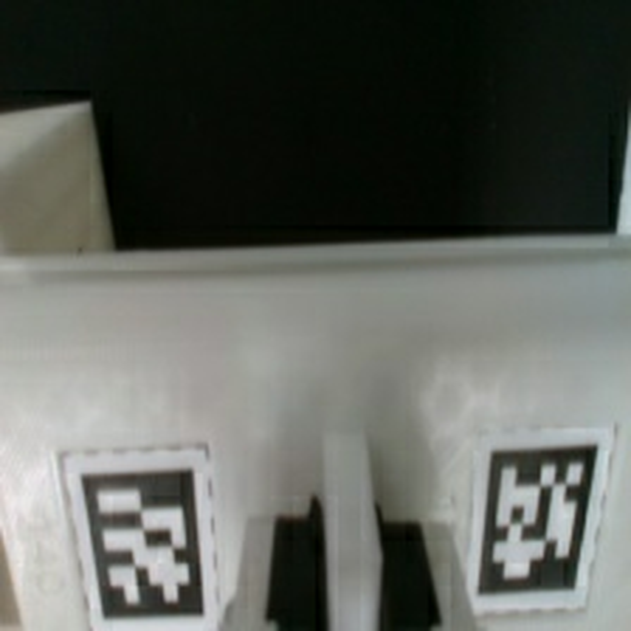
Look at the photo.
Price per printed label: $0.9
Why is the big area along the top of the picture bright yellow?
It isn't yellow; it's black.
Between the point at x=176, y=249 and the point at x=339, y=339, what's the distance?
3.0 inches
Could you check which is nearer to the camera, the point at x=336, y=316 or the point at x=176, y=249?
the point at x=336, y=316
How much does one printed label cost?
$0.9
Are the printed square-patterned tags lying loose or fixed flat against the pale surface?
They appear fixed flat against the pale surface.
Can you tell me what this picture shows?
It shows a close, slightly blurry view of a pale surface with two patterned marker tags, a gripper at the bottom edge and a dark area above.
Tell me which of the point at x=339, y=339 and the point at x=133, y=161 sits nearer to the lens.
the point at x=339, y=339
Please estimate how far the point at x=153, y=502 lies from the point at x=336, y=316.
1.5 inches
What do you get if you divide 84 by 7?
12
